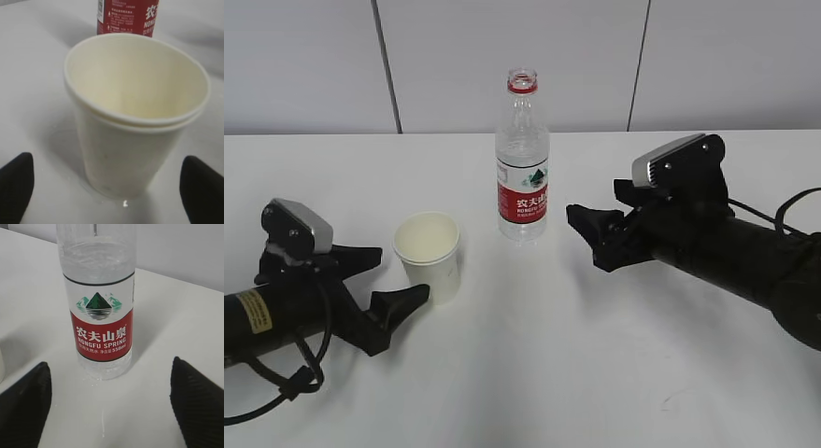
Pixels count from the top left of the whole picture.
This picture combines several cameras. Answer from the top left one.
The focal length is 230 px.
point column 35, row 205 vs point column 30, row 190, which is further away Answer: point column 35, row 205
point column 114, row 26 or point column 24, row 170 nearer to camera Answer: point column 24, row 170
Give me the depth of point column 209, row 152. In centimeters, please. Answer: 18.4
